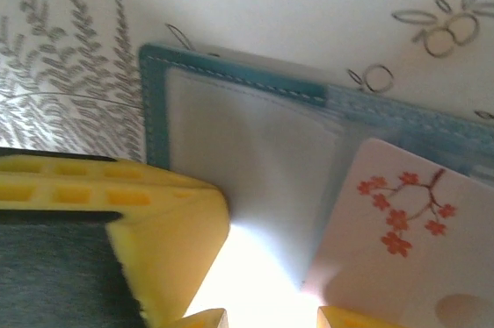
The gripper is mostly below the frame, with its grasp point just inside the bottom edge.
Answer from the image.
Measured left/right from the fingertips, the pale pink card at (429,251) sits 1.4 inches to the right.
